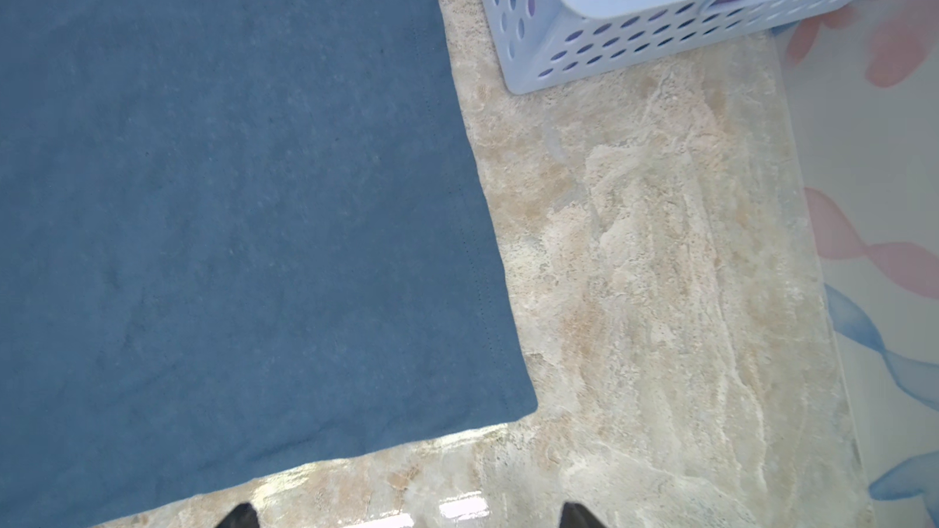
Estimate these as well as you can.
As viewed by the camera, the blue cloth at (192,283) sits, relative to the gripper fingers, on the left.
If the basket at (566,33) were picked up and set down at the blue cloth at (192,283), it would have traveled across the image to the left.
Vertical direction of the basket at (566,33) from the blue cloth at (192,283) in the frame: up
